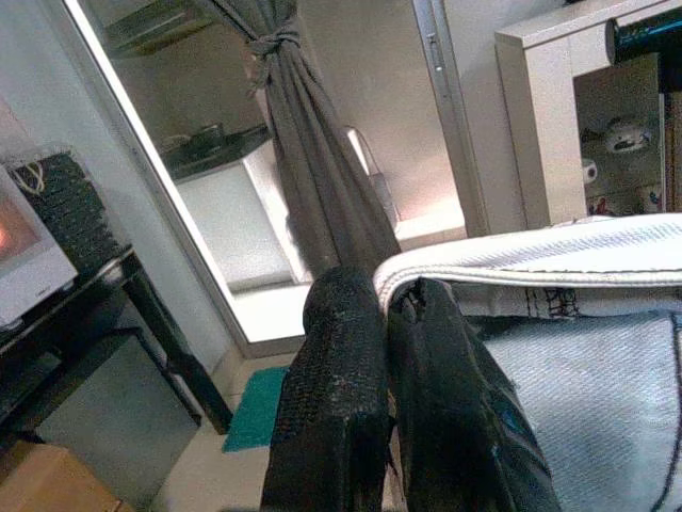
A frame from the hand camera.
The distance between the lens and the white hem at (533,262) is 9.4 centimeters.
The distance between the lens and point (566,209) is 77.0 centimeters.
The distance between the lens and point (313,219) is 108.4 centimeters.
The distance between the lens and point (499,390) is 6.3 centimeters.
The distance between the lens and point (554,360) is 10.0 centimeters.
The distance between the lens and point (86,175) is 105.7 centimeters.
